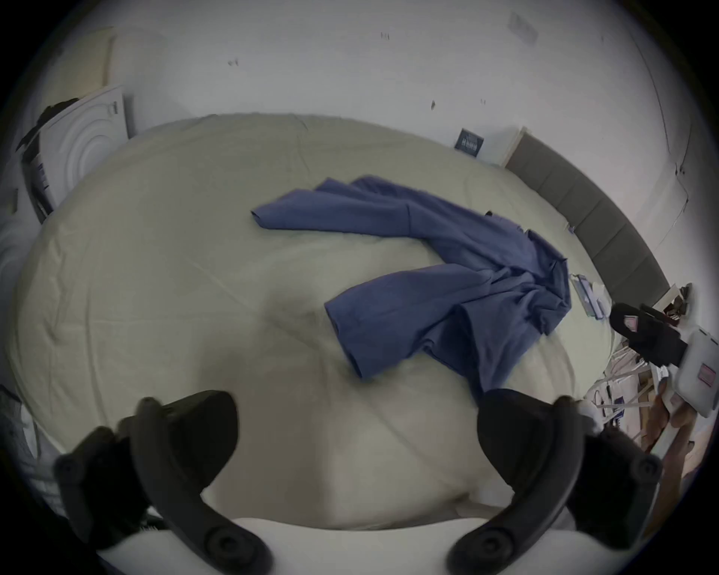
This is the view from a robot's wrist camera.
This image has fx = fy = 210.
farther one between the spot at pixel (430, 389) and the spot at pixel (260, 231): The spot at pixel (260, 231).
the spot at pixel (362, 266) → the spot at pixel (430, 389) length: 146 millimeters.
Euclidean the spot at pixel (404, 355)–the spot at pixel (315, 219): 185 millimeters.
depth order the spot at pixel (502, 286) vs the spot at pixel (386, 137) - farther: The spot at pixel (386, 137).
distance from camera to the spot at pixel (404, 355): 173 millimeters.
